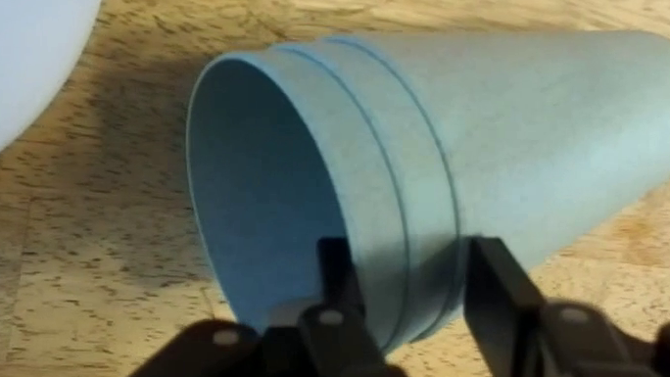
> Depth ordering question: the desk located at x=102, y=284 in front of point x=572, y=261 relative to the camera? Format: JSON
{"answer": true}
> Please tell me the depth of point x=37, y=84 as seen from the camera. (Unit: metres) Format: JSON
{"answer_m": 0.196}
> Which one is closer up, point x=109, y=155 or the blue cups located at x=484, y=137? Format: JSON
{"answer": "blue cups located at x=484, y=137"}
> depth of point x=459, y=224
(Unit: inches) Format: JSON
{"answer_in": 6.5}
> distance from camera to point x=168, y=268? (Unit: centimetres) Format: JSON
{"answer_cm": 24.7}
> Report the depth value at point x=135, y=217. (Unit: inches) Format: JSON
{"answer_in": 9.3}
